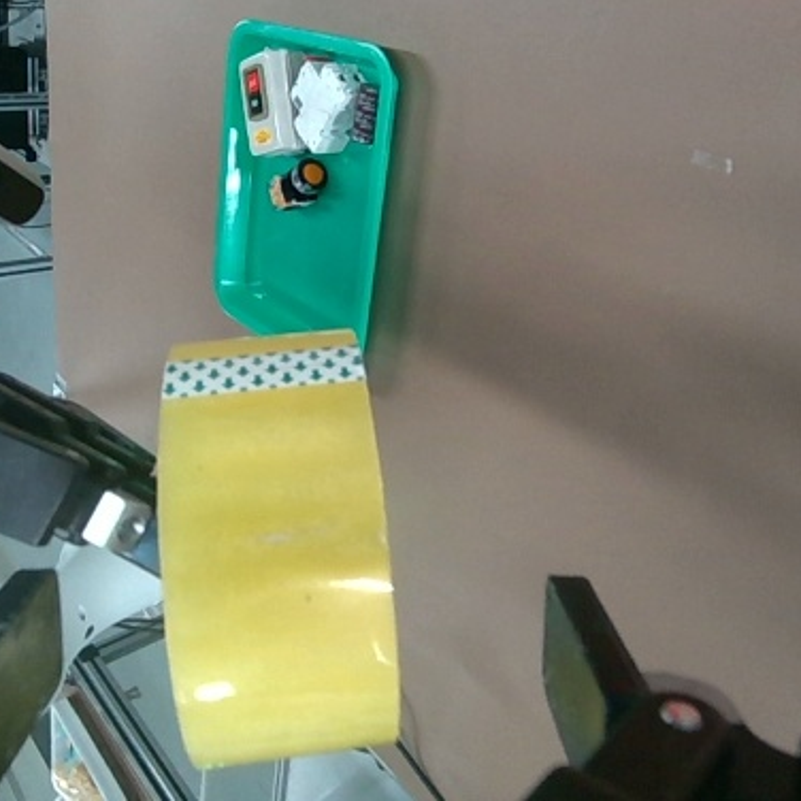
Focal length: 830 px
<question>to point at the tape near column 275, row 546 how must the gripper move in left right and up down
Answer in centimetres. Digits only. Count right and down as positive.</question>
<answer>(-0.8, -0.4)</answer>
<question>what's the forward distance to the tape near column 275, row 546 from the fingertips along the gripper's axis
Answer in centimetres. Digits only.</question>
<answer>1.2</answer>
